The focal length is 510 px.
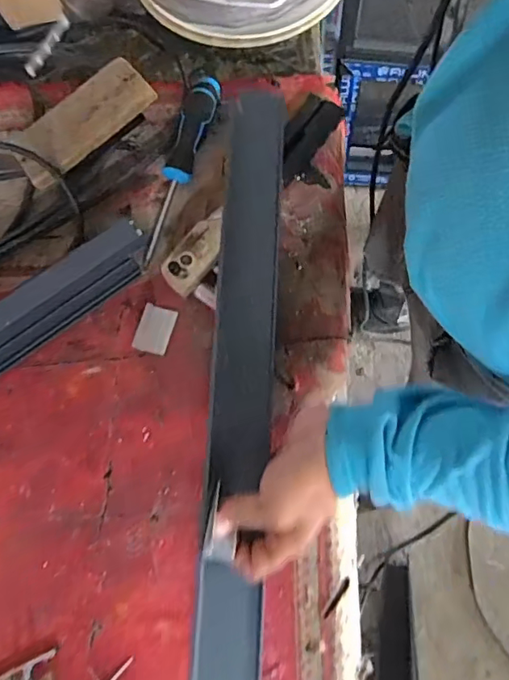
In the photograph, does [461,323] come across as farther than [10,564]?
No

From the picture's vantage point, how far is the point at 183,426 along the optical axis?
481 mm

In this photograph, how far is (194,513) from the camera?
0.467m

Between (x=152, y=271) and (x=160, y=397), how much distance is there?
0.385 feet

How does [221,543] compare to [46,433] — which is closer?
[221,543]

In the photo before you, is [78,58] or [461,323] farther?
[78,58]

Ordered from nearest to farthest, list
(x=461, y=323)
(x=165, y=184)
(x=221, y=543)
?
(x=461, y=323) < (x=221, y=543) < (x=165, y=184)

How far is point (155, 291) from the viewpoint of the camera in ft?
1.652

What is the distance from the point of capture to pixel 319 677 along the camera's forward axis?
1.467 ft

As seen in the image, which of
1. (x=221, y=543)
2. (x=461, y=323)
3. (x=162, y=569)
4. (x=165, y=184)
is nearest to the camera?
(x=461, y=323)

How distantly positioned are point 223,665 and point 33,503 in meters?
0.208

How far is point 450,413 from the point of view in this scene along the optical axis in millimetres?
360

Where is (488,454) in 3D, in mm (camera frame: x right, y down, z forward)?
(149, 70, 326)

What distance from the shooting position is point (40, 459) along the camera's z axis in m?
0.499

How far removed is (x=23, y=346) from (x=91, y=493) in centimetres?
14.6

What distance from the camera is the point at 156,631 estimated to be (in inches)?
18.46

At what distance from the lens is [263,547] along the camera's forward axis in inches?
15.80

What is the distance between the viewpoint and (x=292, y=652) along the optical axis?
45.5 cm

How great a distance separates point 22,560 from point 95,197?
32.1cm

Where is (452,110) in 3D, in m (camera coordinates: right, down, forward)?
(0.116, -0.135, 0.271)

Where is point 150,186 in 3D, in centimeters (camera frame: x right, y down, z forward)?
(-10.5, -16.1, 52.0)

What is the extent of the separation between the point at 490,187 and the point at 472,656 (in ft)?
4.052

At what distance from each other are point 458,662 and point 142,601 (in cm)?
99.3
